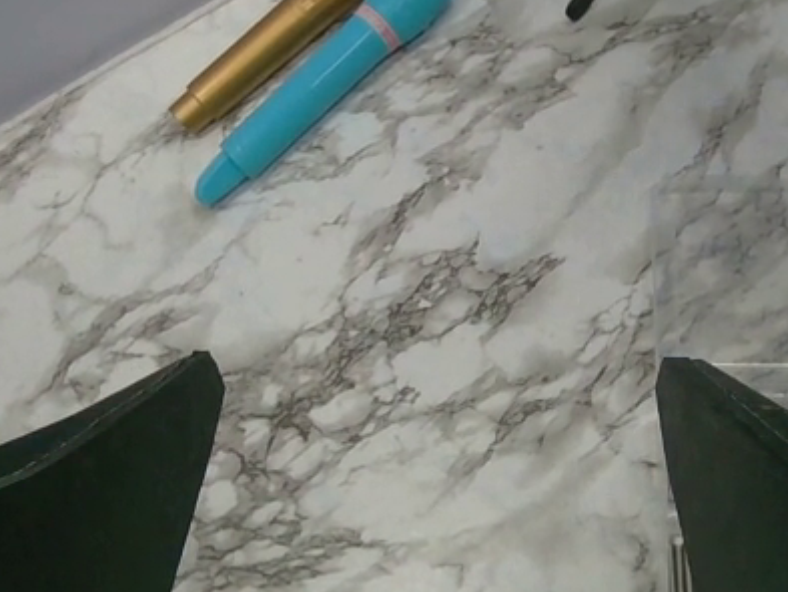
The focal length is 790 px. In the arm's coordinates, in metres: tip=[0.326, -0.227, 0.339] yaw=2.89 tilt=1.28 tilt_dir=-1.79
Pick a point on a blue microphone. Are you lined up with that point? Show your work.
Blue microphone: at (406, 1)
Going straight down, the gripper lands at: (543, 534)
Offset right in the picture ≈ -0.077 m
Offset up in the picture ≈ 0.346 m
Picture right, in the arm's axes = (cos(yaw), sin(yaw)) = (cos(2.89), sin(2.89)) = (-0.969, 0.249)
Picture up, in the arm's axes = (-sin(yaw), cos(yaw)) = (-0.249, -0.969)
Move = offset right × picture right + offset up × picture up = -0.077 × (-0.969, 0.249) + 0.346 × (-0.249, -0.969) = (-0.012, -0.354) m
Goal = tip + move = (0.326, -0.227) + (-0.012, -0.354) = (0.314, -0.581) m
Distance to move = √((-0.012)² + (-0.354)²) = 0.354 m
Lined up (within 0.02 m)? 0.354 ≥ 0.02, so no
